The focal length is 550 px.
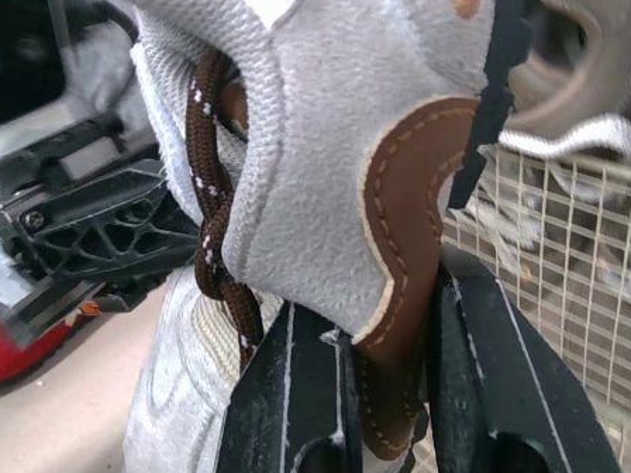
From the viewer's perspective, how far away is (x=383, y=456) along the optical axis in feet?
0.291

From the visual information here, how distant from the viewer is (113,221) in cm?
15.8

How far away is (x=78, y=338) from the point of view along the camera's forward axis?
0.456 m

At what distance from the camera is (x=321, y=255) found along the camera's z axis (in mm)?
68

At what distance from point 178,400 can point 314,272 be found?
0.063 meters

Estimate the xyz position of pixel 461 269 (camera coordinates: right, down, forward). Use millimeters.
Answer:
(20, 5, 76)

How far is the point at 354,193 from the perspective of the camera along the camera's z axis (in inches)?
2.56

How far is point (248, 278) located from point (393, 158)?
2.4cm

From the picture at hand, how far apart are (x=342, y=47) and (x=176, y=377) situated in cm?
8.2

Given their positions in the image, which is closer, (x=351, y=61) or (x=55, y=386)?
(x=351, y=61)

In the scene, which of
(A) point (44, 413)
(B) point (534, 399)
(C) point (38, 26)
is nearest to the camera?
(B) point (534, 399)

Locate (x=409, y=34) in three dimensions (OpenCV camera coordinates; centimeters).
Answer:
(1.1, -2.4, 6.4)

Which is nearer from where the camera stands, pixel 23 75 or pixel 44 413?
pixel 23 75

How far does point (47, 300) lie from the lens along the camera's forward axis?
173 millimetres

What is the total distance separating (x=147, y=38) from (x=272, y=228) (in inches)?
1.31

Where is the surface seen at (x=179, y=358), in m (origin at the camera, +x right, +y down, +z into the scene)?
(-0.028, 0.025, 0.116)

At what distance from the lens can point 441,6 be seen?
65 millimetres

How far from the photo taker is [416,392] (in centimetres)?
8.4

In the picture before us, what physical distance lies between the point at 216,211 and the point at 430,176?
0.103 feet

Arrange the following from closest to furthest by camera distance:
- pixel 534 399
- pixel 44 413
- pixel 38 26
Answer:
pixel 534 399 → pixel 38 26 → pixel 44 413

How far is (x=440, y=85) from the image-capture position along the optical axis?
6.6 cm

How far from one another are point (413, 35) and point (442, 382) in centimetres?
4.3

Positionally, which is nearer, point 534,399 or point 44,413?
point 534,399
